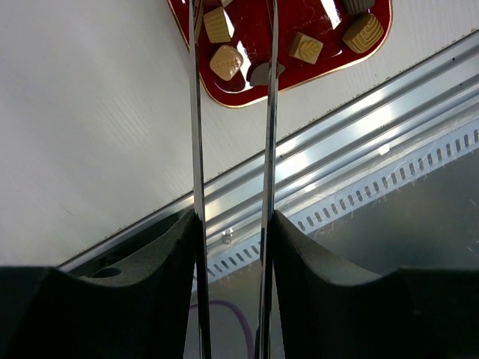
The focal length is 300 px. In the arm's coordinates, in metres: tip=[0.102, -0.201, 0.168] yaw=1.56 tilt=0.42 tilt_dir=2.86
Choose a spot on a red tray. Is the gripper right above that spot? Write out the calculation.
Red tray: at (304, 16)
Where the gripper would land: (216, 126)
Gap right in the image ≈ 0.078 m
Gap up in the image ≈ 0.096 m
Image right, in the arm's axes = (cos(yaw), sin(yaw)) = (cos(1.56), sin(1.56)) = (0.011, 1.000)
Image up, in the arm's axes = (-sin(yaw), cos(yaw)) = (-1.000, 0.011)
Move = gap right × image right + gap up × image up = 0.078 × (0.011, 1.000) + 0.096 × (-1.000, 0.011) = (-0.095, 0.079) m
Target = tip + move = (0.102, -0.201) + (-0.095, 0.079) = (0.007, -0.122) m
Distance to move = √((-0.095)² + 0.079²) = 0.124 m
Lined up (within 0.02 m)? 0.124 ≥ 0.02, so no
